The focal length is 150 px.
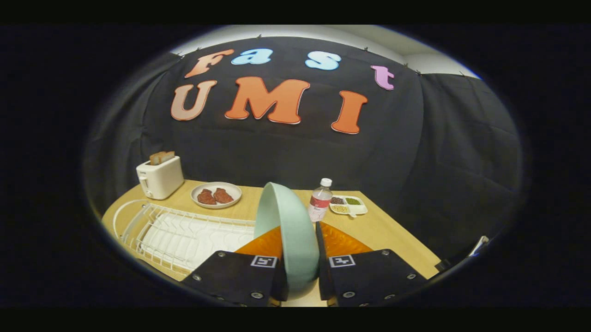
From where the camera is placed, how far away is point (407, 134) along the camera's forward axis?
685mm

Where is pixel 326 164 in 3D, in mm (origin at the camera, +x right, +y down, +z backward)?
(127, -42, -703)

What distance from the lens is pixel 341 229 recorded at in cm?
44.0

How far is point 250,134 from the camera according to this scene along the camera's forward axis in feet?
1.99

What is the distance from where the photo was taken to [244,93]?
0.54 metres

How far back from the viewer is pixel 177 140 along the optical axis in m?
0.56

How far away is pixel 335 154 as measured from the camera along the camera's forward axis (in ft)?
2.27

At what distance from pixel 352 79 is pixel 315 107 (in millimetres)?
264

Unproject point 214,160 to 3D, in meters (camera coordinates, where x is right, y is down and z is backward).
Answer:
(-0.398, -0.064, -0.624)

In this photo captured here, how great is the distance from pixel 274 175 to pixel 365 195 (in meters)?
0.53

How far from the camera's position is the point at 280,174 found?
69.1cm

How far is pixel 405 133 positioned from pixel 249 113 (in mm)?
828

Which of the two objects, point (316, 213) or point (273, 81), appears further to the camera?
point (273, 81)

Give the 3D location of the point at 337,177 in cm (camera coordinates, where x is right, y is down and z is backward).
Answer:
(19.1, 3.0, -73.6)

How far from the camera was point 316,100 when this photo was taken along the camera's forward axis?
23.08 inches

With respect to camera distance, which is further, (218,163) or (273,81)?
(218,163)

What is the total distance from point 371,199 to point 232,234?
77.2cm

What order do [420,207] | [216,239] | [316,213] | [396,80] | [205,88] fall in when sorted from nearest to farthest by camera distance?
[216,239], [316,213], [205,88], [396,80], [420,207]

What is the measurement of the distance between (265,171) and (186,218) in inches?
16.49

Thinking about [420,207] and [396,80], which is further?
[420,207]

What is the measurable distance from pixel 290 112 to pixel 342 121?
24.1cm

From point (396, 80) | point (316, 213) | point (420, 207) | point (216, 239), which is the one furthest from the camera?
point (420, 207)

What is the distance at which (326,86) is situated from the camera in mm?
564
